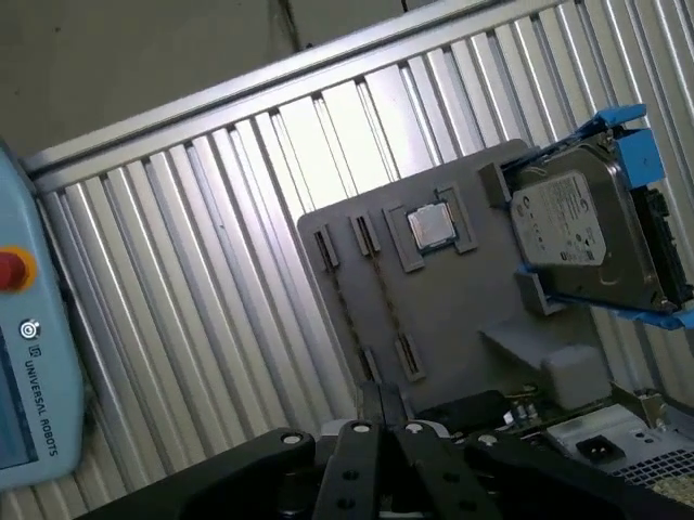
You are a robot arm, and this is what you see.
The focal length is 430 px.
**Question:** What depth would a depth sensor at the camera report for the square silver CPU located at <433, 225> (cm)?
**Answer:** 35 cm

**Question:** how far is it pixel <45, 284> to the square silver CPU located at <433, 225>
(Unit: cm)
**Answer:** 31 cm

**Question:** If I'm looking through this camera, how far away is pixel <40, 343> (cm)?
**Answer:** 34 cm

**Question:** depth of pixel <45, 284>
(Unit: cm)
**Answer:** 33 cm

